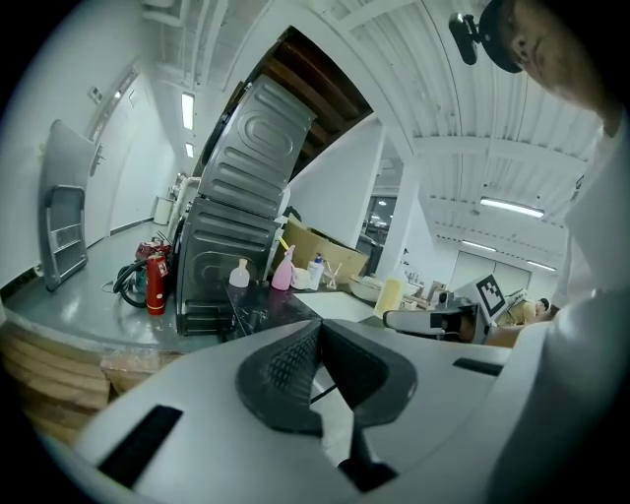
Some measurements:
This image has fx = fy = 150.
**Question:** which is deeper the small bottle at [240, 275] or point [293, 233]
**Answer:** Point [293, 233].

**Question:** camera distance: point [316, 297] less than point [395, 179]? Yes or no?
**Answer:** Yes.

**Question:** Are the camera and point [299, 239] separated by more than 200 cm? Yes or no?
**Answer:** No.

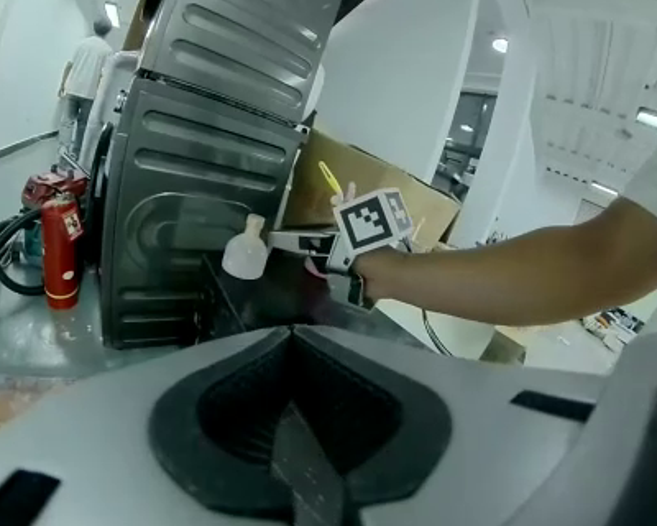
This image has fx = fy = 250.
**Question:** which is deeper point [378, 153] or the bottle at [245, 252]
**Answer:** Point [378, 153].

**Question:** camera distance: point [450, 230] less than point [101, 342]? Yes or no?
**Answer:** No.

**Question:** Are the camera and point [345, 265] separated by more than 60 cm? Yes or no?
**Answer:** No.

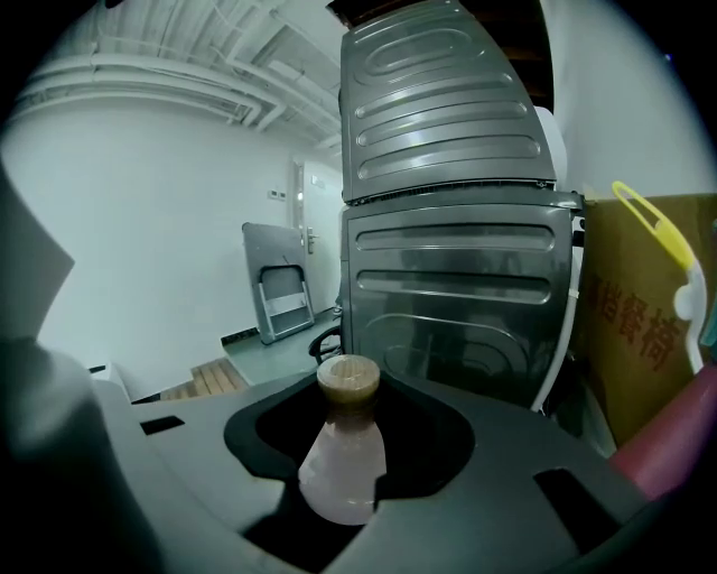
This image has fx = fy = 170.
**Question:** which is deeper point [289, 211] or point [483, 242]
**Answer:** Point [289, 211].

**Question:** camera distance: point [387, 227] less than point [374, 353]? Yes or no?
**Answer:** Yes.

**Question:** Are the camera and point [382, 272] separated by more than 30 cm? Yes or no?
**Answer:** Yes.

